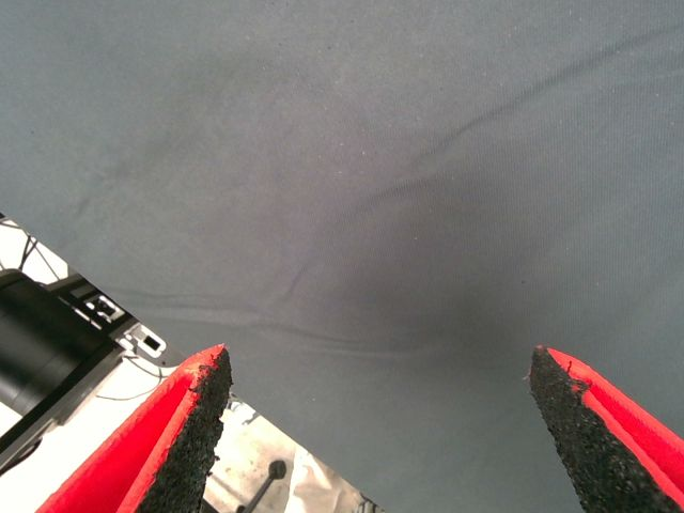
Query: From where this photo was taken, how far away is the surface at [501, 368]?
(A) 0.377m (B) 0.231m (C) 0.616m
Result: (B) 0.231m
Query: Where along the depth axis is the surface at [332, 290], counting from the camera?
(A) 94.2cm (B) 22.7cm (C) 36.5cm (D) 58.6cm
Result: (B) 22.7cm
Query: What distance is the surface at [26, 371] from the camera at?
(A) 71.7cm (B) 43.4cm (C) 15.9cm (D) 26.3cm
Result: (B) 43.4cm
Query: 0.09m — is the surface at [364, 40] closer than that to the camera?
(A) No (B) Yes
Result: (A) No
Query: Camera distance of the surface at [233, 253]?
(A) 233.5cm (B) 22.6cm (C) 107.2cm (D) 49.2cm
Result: (B) 22.6cm
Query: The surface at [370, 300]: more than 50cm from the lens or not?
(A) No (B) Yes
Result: (A) No
